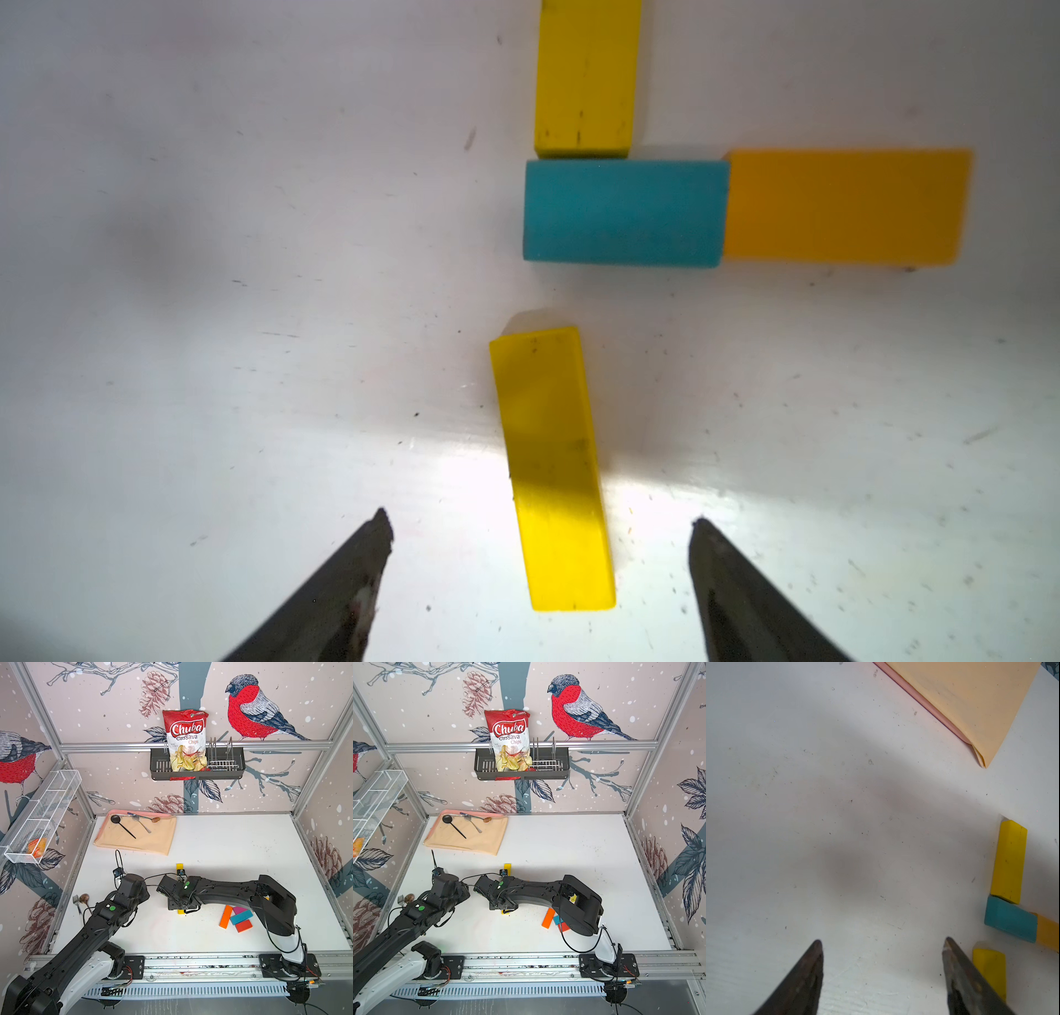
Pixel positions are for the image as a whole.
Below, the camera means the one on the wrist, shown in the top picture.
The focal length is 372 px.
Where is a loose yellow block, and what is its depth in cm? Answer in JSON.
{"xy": [549, 470], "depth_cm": 12.5}
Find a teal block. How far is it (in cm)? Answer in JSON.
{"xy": [623, 211], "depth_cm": 11.3}
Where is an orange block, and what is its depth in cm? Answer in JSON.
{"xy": [841, 207], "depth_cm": 10.4}
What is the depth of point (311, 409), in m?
0.149
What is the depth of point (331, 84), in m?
0.135
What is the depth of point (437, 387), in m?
0.141
